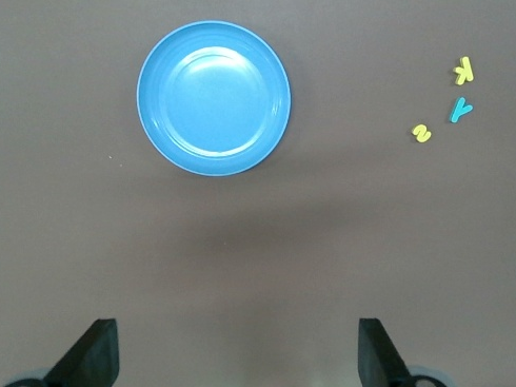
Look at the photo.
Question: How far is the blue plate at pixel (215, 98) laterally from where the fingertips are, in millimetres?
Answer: 57 millimetres to the left

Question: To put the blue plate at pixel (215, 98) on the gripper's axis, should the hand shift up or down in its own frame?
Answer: up

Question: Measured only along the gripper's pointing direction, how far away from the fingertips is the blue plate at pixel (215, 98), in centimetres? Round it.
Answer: 39 centimetres

